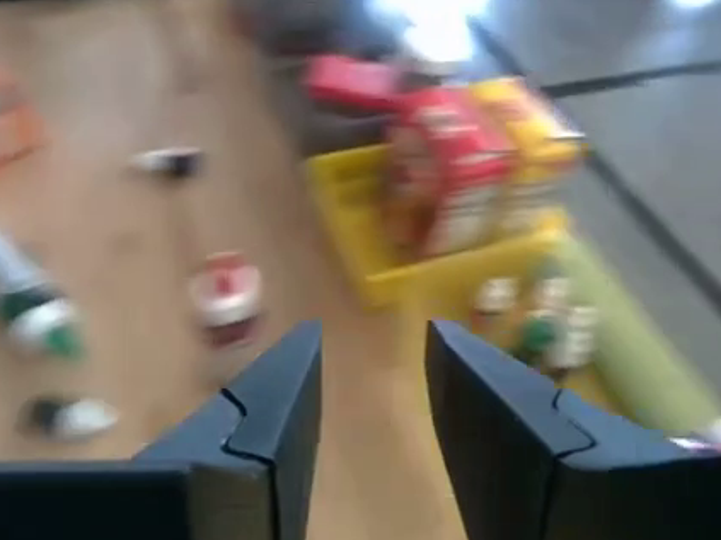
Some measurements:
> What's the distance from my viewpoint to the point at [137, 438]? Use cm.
Approx. 31.5 cm.
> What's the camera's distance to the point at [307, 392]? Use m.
Approx. 0.078 m.
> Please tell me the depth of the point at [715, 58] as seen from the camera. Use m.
Approx. 2.383 m.
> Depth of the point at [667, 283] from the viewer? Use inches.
Approx. 62.7 in.
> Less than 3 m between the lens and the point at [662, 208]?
Yes.
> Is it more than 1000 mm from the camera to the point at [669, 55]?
Yes.
